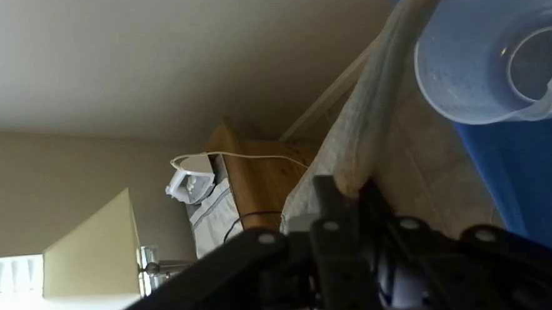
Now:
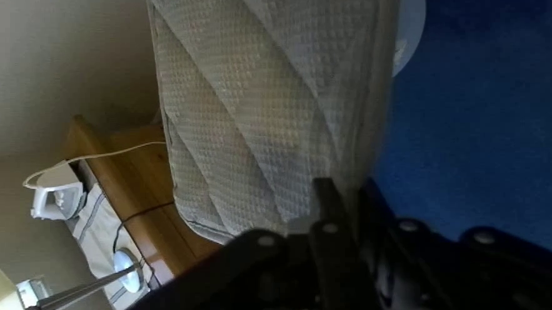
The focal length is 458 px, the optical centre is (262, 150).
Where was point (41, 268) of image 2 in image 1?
[156, 240]
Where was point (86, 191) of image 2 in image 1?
[215, 183]
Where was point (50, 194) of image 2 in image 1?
[186, 177]
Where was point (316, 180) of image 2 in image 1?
moved
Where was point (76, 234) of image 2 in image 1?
[193, 219]
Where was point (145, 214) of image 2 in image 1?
[262, 215]
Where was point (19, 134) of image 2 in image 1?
[170, 123]
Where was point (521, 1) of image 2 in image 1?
out of view
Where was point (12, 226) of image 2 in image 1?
[143, 198]
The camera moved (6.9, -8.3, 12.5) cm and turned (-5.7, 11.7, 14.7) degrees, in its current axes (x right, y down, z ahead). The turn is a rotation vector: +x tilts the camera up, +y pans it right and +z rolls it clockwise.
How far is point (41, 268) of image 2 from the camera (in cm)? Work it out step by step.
Same point in image 1: (156, 240)
Lens distortion: small
With the camera's turn undone = (156, 240) rotated by (5.7, -11.7, -14.7) degrees = (78, 235)
Shift in x = 78 - 41 = 37 px
Pixels from centre = 78 - 262 = -184 px
Depth = (focal length * move right - pixels from centre * move ahead) / shift = (458 * 6.9 - (-184) * 12.5) / 37 = (3160.2 - (-2300)) / 37 = 5460.2 / 37 = 147.6 cm
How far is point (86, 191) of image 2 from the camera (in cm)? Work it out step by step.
Same point in image 1: (215, 183)
Lens distortion: small
With the camera's turn undone = (215, 183) rotated by (5.7, -11.7, -14.7) degrees = (123, 162)
Shift in x = 123 - 86 = 37 px
Pixels from centre = 123 - 262 = -139 px
Depth = (focal length * move right - pixels from centre * move ahead) / shift = (458 * 6.9 - (-139) * 12.5) / 37 = (3160.2 - (-1737.5)) / 37 = 4897.7 / 37 = 132.4 cm
